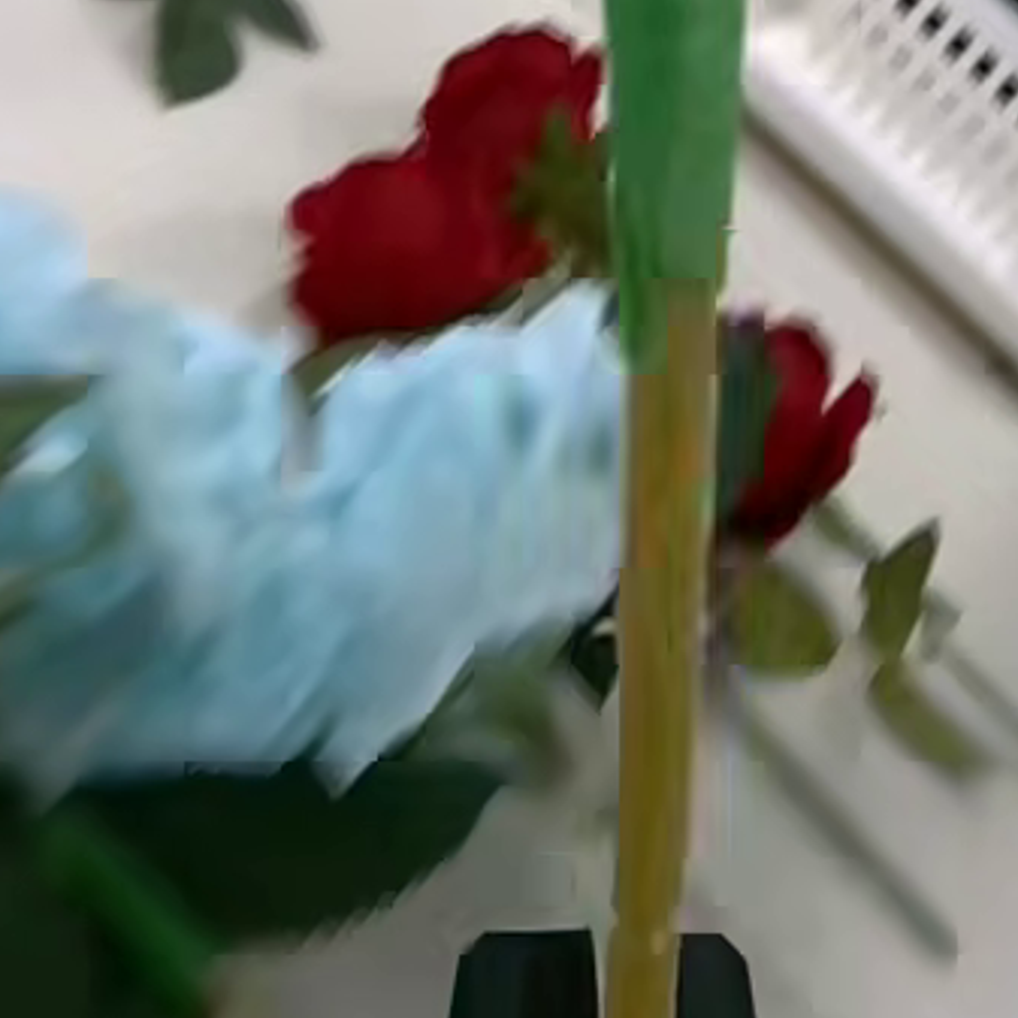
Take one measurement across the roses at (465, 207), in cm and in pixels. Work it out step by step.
Real size: about 5.8 cm
Opposite edges: (411, 146), (529, 279)
Size in the image = sqrt((529 - 411)^2 + (279 - 146)^2) = 178 px
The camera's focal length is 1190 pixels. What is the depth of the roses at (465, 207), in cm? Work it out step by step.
Distance = focal length * real size / size in the image = 1190 * 5.8 / 178 = 38.8 cm
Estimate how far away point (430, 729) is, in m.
0.24
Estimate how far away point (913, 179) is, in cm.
84.6
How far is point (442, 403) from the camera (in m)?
0.22
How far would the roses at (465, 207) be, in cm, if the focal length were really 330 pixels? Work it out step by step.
Distance = focal length * real size / size in the image = 330 * 5.8 / 178 = 10.8 cm
